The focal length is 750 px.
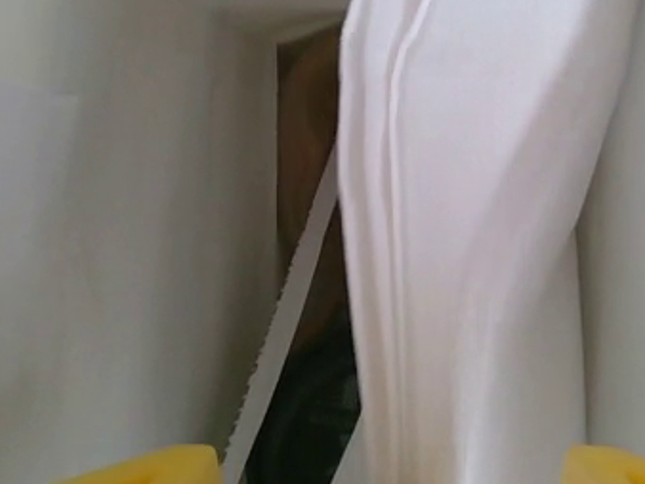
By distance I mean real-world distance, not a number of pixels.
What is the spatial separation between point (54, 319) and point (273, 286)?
0.17 meters

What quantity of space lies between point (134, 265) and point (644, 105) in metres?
0.11

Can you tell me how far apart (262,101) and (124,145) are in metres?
0.12

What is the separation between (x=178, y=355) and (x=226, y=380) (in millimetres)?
45

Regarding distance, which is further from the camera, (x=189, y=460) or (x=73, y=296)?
(x=73, y=296)

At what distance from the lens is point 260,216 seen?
278 mm

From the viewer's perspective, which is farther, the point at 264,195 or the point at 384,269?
the point at 264,195

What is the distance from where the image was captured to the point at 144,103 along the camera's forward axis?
165 millimetres

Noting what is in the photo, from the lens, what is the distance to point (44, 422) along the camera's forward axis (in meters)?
0.13

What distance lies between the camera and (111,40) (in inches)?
5.72

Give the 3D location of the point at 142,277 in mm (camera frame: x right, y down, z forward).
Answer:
(-40, 8, 171)

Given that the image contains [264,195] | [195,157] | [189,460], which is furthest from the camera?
[264,195]

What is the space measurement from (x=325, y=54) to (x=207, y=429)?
151 millimetres

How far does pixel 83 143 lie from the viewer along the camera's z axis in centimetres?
13.9

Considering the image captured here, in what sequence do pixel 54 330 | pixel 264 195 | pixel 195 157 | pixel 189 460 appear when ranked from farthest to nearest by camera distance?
pixel 264 195
pixel 195 157
pixel 54 330
pixel 189 460

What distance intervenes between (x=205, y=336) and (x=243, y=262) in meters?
0.04

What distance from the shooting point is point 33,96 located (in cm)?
12.1

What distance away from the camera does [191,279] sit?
204 millimetres

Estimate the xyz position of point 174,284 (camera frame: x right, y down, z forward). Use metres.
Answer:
(-0.037, 0.010, 0.191)

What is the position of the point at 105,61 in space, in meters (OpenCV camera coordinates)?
(-0.041, -0.034, 0.144)

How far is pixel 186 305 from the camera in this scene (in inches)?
7.87

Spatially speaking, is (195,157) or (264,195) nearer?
(195,157)

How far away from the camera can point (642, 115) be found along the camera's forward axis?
0.14m
